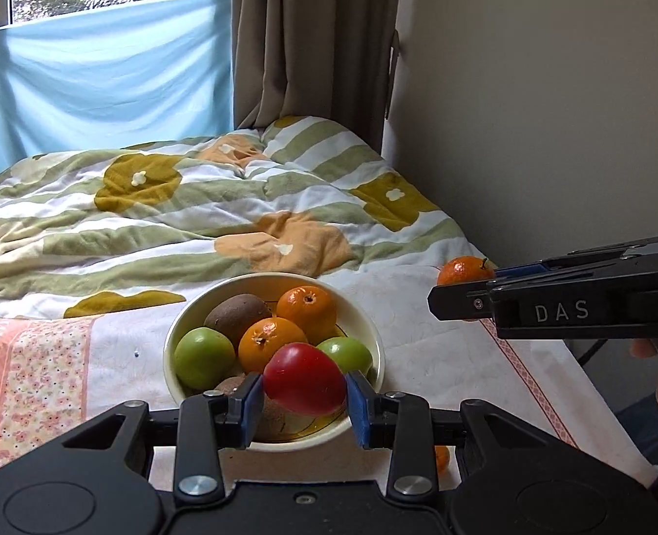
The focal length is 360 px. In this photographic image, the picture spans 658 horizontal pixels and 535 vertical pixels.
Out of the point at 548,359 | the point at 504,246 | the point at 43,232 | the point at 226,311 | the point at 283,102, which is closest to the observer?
the point at 226,311

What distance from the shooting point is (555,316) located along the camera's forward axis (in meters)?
0.100

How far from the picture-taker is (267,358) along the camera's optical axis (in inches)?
11.02

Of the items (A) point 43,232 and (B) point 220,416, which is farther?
(A) point 43,232

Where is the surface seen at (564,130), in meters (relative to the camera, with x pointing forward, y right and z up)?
(0.704, 0.574, 0.342)

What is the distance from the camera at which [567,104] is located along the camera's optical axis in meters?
0.677

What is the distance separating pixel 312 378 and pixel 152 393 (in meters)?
0.229

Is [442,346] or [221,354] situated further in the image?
[442,346]

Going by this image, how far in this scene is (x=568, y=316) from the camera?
96 mm

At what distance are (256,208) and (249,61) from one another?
2.074 ft

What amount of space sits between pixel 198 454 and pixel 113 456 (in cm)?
1.9

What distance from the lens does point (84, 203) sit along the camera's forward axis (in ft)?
2.593

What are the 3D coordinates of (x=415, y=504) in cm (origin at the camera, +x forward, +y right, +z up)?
(5.6, 1.7, -4.3)

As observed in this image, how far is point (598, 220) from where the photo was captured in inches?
26.40

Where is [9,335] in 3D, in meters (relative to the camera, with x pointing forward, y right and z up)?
(0.303, -0.379, -0.072)

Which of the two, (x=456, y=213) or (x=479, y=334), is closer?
(x=479, y=334)

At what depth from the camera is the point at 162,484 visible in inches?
8.85

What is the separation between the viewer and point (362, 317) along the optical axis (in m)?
0.353

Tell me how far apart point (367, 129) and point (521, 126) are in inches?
27.93

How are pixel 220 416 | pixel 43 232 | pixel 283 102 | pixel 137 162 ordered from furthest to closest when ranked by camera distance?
1. pixel 283 102
2. pixel 137 162
3. pixel 43 232
4. pixel 220 416

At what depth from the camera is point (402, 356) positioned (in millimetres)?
363

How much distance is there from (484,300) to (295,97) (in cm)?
117.5

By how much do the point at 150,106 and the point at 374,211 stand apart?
100.2 cm
